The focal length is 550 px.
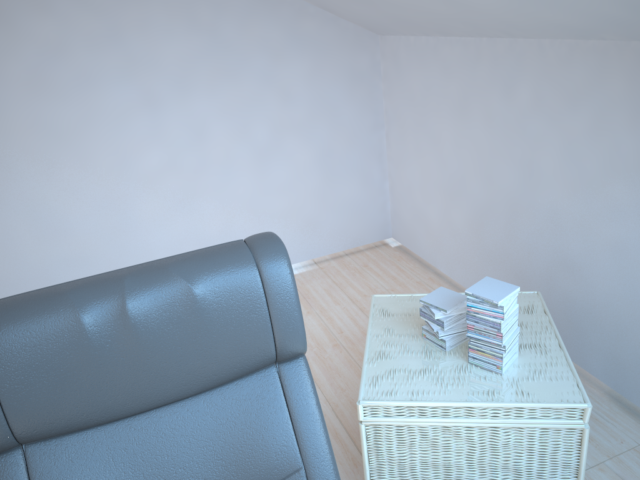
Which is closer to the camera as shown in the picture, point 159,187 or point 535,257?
point 535,257

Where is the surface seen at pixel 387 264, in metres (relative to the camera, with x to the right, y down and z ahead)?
(0.48, 0.17, 3.92)

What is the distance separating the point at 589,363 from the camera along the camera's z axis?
255 cm

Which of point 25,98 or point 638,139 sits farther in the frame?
point 25,98

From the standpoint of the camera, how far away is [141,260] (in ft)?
11.7

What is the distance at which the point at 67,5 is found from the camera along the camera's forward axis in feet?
9.74

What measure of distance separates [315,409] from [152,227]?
8.31ft

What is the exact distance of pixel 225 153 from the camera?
3550 millimetres

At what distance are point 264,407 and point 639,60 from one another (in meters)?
1.75

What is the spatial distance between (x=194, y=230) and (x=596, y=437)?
2.55 metres

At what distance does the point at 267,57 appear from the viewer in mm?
3444

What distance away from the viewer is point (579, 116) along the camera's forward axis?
2.26 m

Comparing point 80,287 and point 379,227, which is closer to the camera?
point 80,287

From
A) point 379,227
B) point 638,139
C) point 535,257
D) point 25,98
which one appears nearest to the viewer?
point 638,139

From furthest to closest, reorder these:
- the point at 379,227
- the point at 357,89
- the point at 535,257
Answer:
the point at 379,227
the point at 357,89
the point at 535,257

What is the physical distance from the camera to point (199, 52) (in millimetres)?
3289

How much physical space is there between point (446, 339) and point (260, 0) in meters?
2.35

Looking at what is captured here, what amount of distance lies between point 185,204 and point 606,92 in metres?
2.46

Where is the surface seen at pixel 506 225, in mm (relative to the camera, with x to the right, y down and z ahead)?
(970, -73, 2881)

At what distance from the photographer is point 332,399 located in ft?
8.73

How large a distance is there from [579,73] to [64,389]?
6.96 ft

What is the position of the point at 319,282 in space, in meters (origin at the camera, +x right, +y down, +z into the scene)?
(0.00, 0.29, 3.78)

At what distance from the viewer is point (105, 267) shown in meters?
3.51
